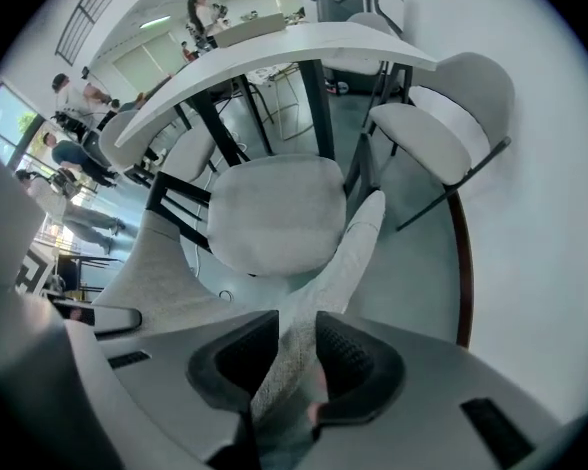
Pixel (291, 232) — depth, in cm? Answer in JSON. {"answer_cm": 38.9}
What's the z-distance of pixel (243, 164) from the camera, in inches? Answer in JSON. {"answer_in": 19.0}
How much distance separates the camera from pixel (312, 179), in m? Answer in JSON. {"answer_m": 0.411}
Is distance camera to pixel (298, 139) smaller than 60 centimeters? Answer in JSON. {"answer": false}
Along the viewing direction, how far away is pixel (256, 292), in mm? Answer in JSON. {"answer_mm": 786}
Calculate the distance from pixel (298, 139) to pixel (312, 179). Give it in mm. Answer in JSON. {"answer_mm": 846}
